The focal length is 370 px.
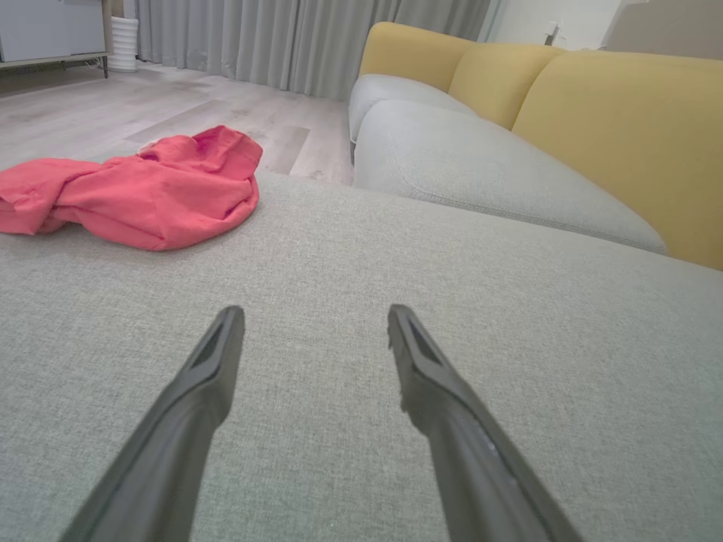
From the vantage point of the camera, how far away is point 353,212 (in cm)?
38.6

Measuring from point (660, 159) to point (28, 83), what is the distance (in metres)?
2.85

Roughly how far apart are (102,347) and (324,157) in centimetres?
179.4

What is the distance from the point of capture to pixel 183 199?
0.26 meters

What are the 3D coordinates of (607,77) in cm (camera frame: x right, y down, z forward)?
(69.4, -55.0, 112.9)

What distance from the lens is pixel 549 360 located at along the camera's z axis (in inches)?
10.12

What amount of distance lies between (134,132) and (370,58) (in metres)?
1.75

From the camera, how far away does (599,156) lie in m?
1.08

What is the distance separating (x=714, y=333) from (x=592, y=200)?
0.50 meters

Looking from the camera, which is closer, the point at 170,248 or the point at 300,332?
the point at 300,332

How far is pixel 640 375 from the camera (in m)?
0.27

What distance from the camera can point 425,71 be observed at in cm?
262.0

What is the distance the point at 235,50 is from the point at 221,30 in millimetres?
191

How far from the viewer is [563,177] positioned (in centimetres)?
88.3

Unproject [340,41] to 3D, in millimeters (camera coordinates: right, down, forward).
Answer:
(-191, -2004, 3272)

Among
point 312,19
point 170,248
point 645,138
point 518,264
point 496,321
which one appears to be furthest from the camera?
point 312,19

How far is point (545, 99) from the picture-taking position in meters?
1.43

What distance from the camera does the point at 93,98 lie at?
1.85 meters

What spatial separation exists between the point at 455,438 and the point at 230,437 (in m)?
0.13

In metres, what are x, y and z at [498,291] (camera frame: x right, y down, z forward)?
(0.109, 0.017, 0.310)

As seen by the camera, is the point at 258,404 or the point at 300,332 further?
the point at 300,332

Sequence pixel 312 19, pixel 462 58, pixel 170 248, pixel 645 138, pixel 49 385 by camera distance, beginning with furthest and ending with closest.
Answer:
1. pixel 312 19
2. pixel 462 58
3. pixel 645 138
4. pixel 170 248
5. pixel 49 385

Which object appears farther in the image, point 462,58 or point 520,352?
point 462,58
